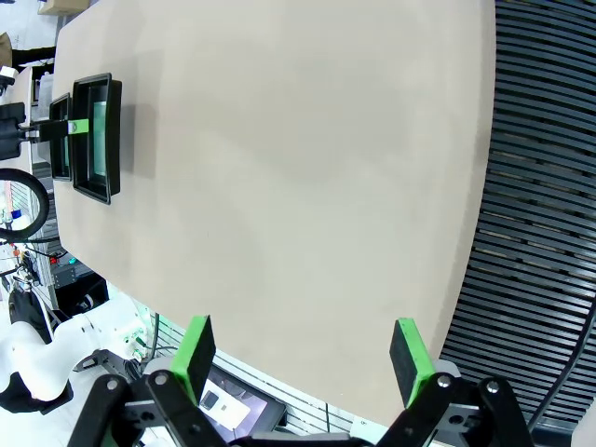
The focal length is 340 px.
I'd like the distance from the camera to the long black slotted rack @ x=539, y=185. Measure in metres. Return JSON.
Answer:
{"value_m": 0.206}
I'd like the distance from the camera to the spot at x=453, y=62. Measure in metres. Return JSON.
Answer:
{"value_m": 0.235}
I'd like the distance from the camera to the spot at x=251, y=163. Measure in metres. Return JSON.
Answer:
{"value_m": 0.365}
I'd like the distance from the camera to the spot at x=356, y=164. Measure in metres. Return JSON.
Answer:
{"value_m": 0.304}
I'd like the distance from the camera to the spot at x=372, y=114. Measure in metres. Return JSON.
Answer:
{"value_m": 0.284}
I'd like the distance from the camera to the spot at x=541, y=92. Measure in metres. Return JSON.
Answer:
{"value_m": 0.186}
